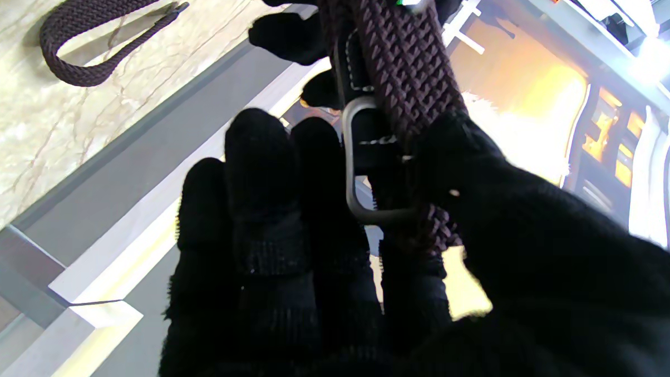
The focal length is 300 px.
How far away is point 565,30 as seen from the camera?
0.871m

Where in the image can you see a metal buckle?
[354,161]

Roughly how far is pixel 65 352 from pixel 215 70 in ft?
1.331

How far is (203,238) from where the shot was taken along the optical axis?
0.098 meters

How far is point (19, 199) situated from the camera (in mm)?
331

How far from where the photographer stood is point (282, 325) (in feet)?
0.264

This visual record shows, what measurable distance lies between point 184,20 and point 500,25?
0.776 metres

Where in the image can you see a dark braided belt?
(405, 60)

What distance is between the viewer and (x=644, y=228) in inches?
26.33

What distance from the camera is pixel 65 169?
14.28 inches

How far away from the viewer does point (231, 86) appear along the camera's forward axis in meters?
0.481

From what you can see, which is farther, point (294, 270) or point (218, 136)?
point (218, 136)

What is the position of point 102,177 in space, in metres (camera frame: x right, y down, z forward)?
(-0.294, -0.013, 0.386)

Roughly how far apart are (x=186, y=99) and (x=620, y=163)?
959 mm

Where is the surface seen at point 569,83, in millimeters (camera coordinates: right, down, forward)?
(614, -275, 779)

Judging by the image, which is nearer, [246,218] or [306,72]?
[246,218]

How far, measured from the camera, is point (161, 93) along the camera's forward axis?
425mm

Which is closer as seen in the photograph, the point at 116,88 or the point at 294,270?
the point at 294,270

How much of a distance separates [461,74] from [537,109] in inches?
8.28
